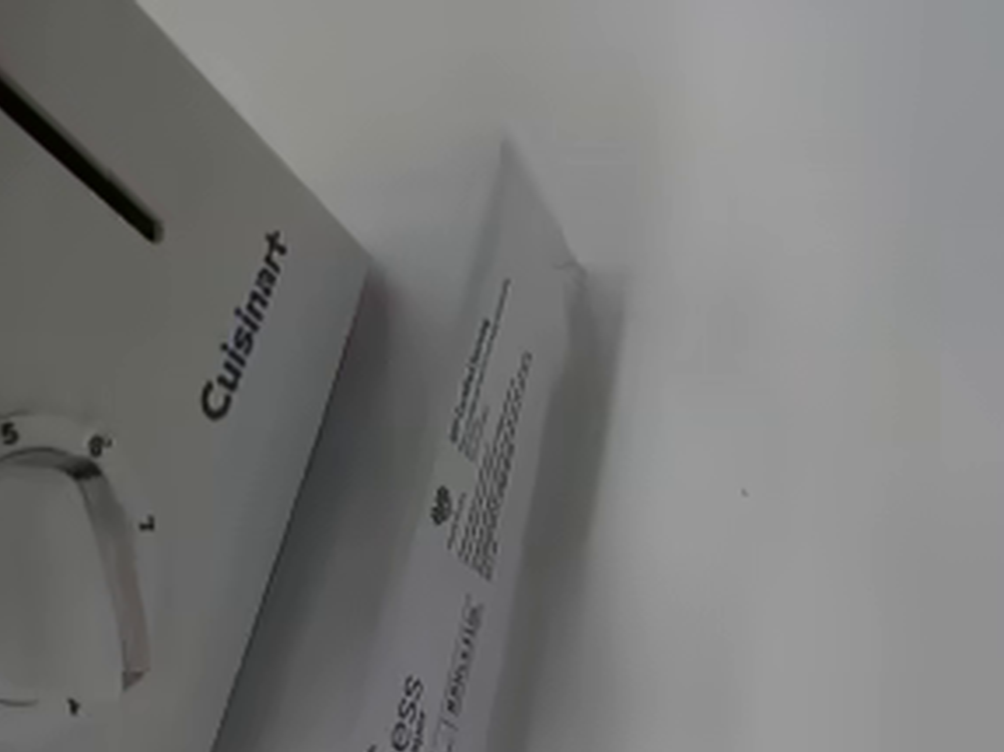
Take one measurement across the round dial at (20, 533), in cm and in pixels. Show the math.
Physical span ≈ 5.0 cm
Endpoints: (20, 417), (20, 739)
Span in the image = 739 − 417 = 322 px
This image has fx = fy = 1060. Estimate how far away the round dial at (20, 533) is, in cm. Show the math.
Distance from the camera = focal length × physical span ÷ span in the image = 1060 × 5.0 ÷ 322 = 16.5 cm
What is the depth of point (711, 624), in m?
0.238
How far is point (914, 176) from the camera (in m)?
0.273
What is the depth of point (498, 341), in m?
0.255
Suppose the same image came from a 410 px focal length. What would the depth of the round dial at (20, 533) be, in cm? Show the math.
Distance from the camera = focal length × physical span ÷ span in the image = 410 × 5.0 ÷ 322 = 6.4 cm
